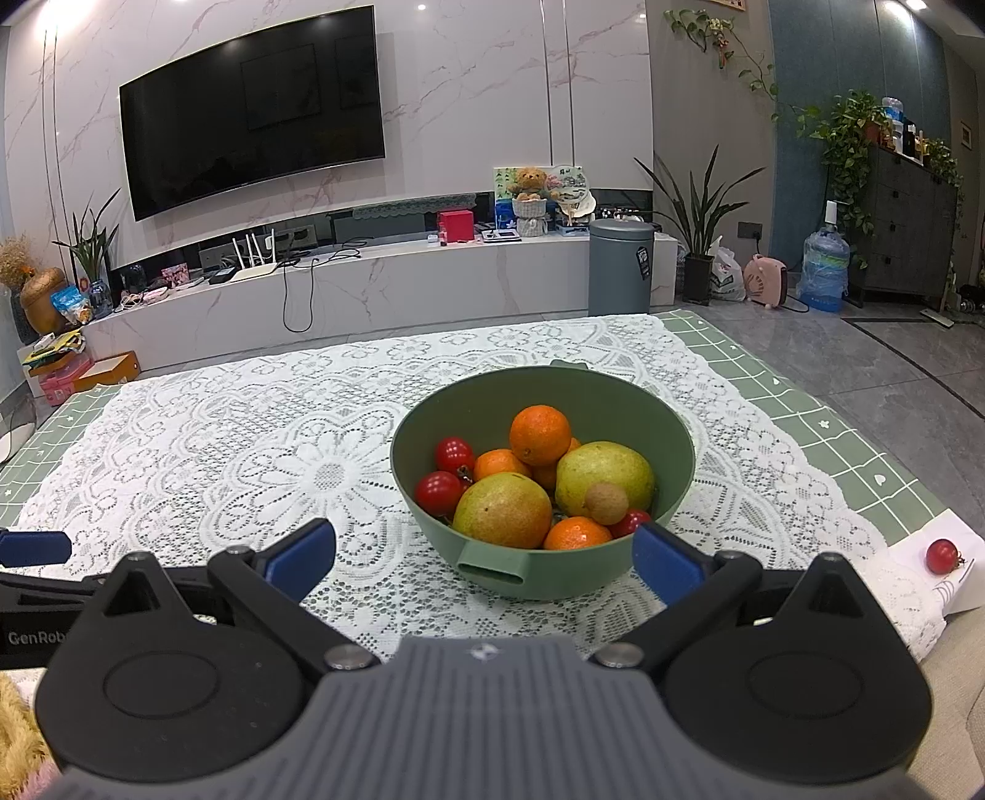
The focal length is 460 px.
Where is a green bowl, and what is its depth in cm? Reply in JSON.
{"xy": [477, 409], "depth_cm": 37.5}
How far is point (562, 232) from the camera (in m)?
1.829
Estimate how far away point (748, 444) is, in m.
0.398
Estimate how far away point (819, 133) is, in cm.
162.7
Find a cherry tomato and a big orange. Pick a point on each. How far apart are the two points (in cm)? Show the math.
Cherry tomato: at (439, 493), depth ≈ 30.6 cm
Big orange: at (538, 431), depth ≈ 32.0 cm
Offset across the image ≈ 7.9 cm
Depth offset = 32.0 − 30.6 = 1.4 cm
Distance = √(offset across the image² + depth offset²) = √(7.9² + 1.4²) = 8.0 cm
